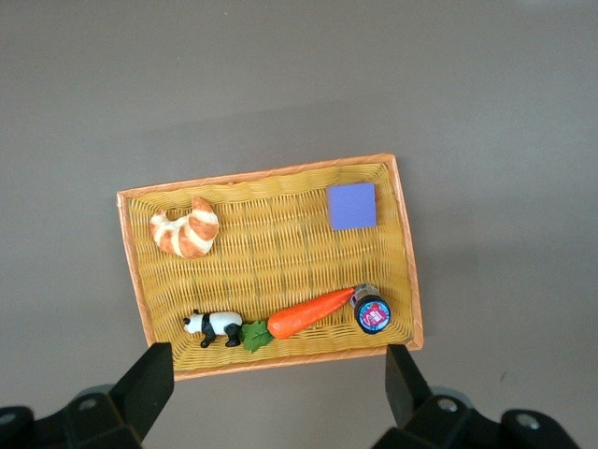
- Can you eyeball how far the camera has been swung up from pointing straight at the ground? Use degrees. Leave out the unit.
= 4
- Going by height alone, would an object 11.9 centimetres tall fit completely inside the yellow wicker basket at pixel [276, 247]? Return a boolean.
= False
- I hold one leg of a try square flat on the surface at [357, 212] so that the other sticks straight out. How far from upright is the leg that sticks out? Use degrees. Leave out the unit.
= 1
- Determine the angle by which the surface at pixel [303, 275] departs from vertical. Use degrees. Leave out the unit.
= 88
